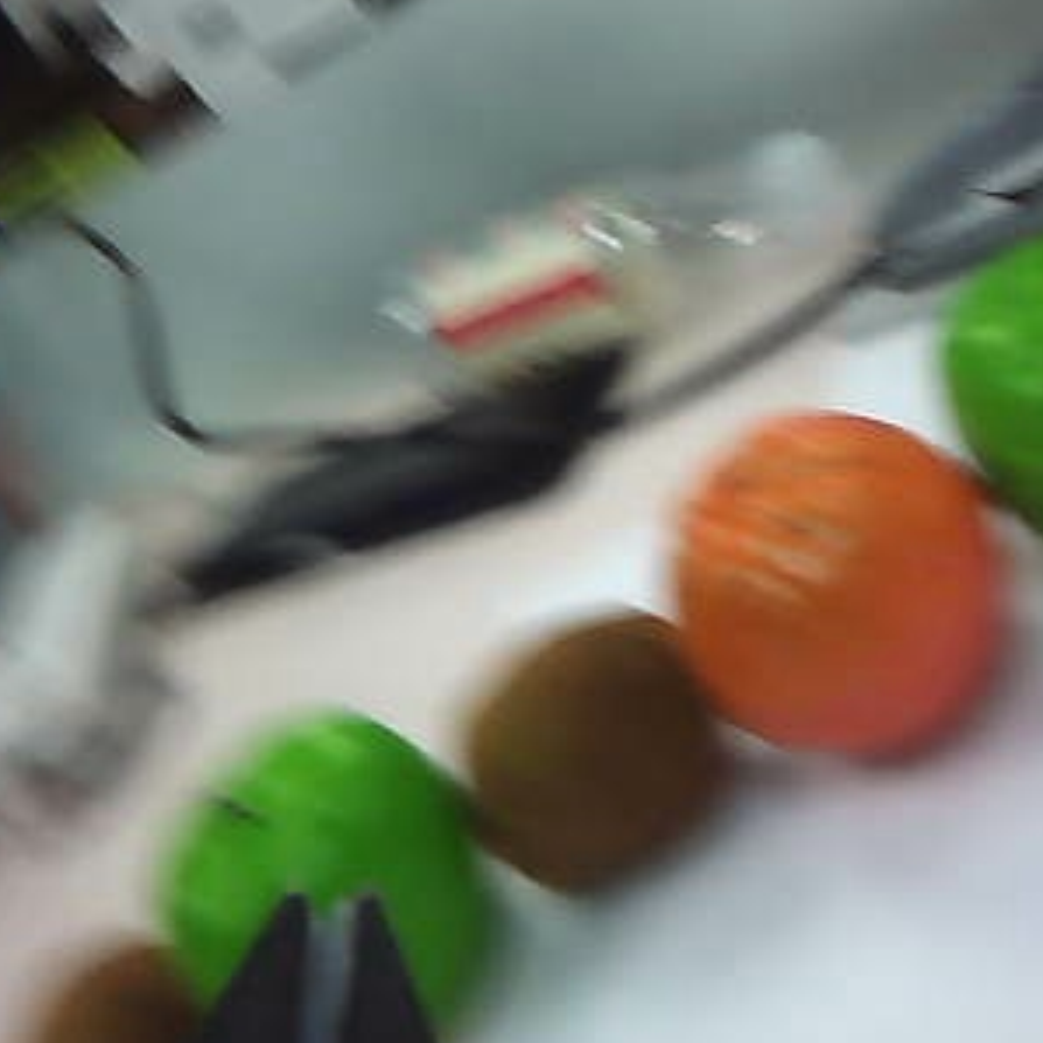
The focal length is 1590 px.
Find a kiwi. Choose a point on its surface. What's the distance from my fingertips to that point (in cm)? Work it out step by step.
Where the fingertips would meet: pixel (326, 919), depth ≈ 9.6 cm
Kiwi: pixel (600, 757), depth ≈ 38.2 cm
Ahead = object depth - fingertip depth = 38.2 - 9.6 = 28.6 cm
Right of the fingertips ≈ 3.9 cm
Down from the fingertips ≈ 7.3 cm
Total distance = √(ahead² + right² + down²) = √(28.6² + 3.9² + 7.3²) = 29.8 cm
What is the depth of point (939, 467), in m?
0.36
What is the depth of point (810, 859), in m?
0.36
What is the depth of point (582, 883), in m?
0.39
